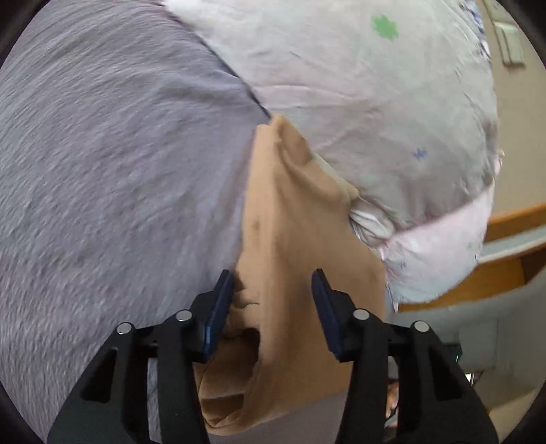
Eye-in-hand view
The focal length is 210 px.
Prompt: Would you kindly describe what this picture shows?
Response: A black gripper is over a tan piece of fabric lying on a grey sheet, with pale, patterned bedding beside it.

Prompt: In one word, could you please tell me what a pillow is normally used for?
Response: Sleeping

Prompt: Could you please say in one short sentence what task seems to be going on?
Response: The gripper seems to be handling a tan cloth on a bed.

Prompt: Depth reading at pixel (400, 280)?
Response: 44.6 centimetres

Prompt: Please give distance of the grey bed sheet located at (112, 170) from pixel (174, 272).
Response: 6.0 centimetres

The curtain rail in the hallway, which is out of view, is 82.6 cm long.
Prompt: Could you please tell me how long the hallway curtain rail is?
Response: 82.6 cm

Prompt: Depth-wise, the grey bed sheet located at (112, 170) or pixel (169, 353): which comes first?
Response: Pixel (169, 353)

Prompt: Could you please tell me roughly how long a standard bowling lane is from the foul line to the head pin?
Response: About 18 metres (60 feet)

Prompt: From the camera's point of view, is pixel (188, 348) or pixel (442, 231) farther away?
Response: Pixel (442, 231)

